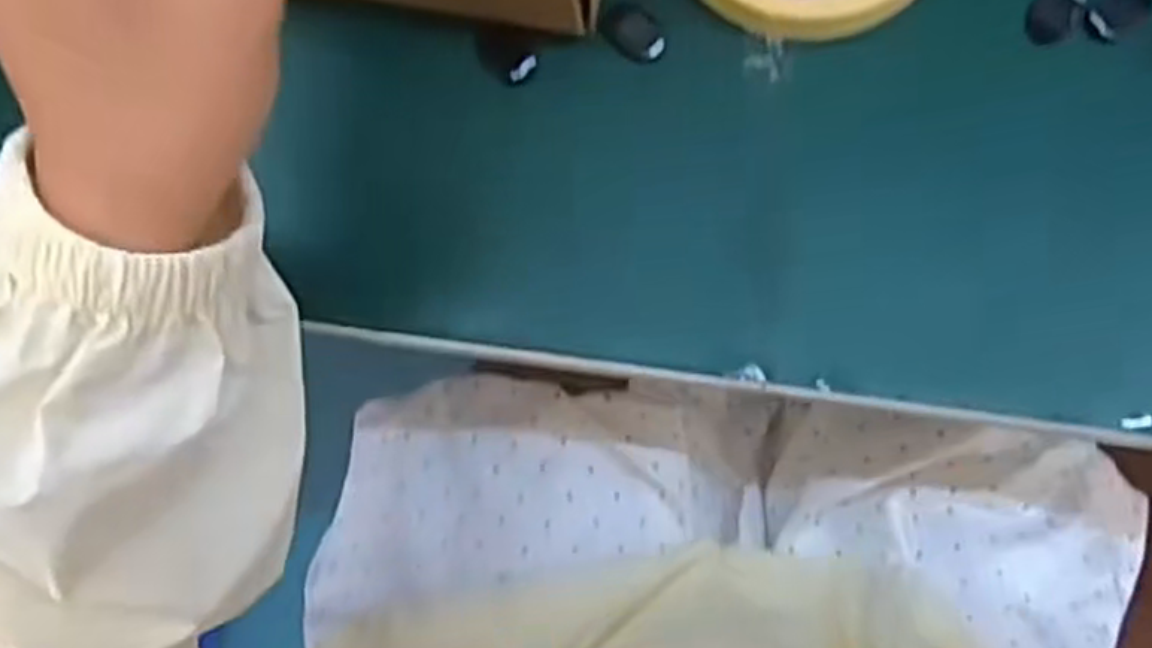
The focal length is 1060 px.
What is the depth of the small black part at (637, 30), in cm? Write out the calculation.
Edge pixels: (601, 33), (663, 33)
True size ≈ 1.9 cm
Size in pixels = 663 − 601 = 62 px
Distance = focal length × true size ÷ size in pixels = 1060 × 1.9 ÷ 62 = 32.5 cm
